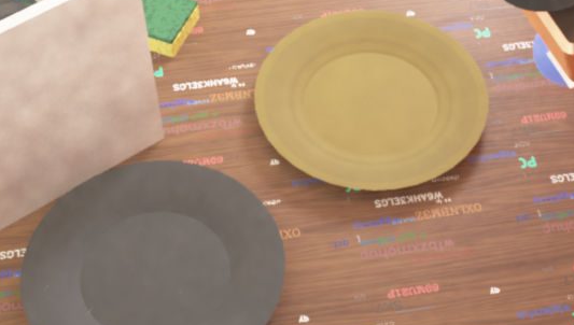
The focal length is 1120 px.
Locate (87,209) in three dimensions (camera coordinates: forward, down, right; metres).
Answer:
(0.998, 0.042, -0.176)

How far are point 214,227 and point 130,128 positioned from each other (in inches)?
4.74

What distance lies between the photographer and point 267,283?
947mm

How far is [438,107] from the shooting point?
107.3 centimetres

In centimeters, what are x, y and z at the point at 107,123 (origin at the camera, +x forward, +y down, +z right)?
(99.2, -3.5, -15.8)

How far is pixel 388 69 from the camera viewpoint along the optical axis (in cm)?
110.3

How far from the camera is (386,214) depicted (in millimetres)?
1005

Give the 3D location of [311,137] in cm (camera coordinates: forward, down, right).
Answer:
(105.0, -2.4, 2.3)

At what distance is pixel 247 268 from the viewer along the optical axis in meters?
0.963

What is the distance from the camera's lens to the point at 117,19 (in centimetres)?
91.1

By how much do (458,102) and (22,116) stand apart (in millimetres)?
409

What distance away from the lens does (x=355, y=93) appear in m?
1.085

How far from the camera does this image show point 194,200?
1006 millimetres

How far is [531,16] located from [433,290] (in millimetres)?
435

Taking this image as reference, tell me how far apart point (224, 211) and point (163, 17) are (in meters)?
0.233

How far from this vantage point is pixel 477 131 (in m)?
1.040
